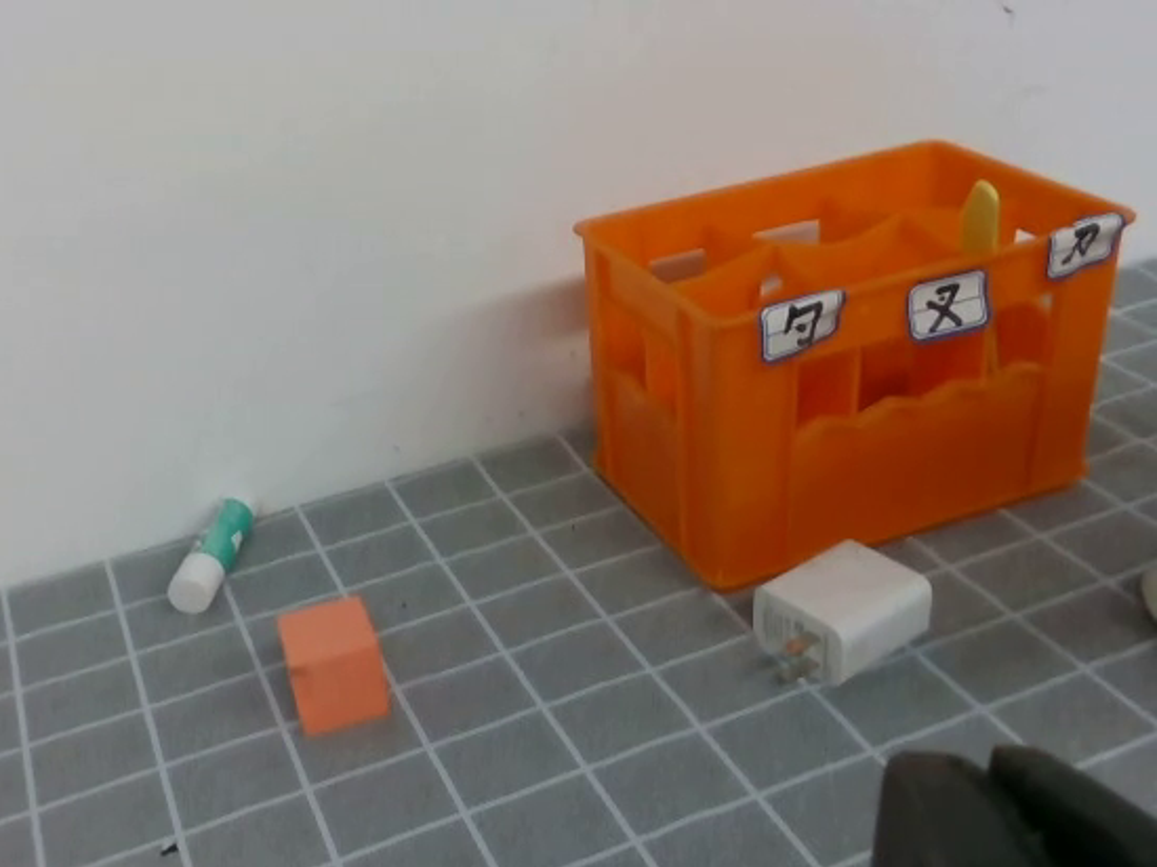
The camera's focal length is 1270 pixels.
The width of the holder is 23.3 cm.
The camera sees the holder at a depth of 55.8 cm.
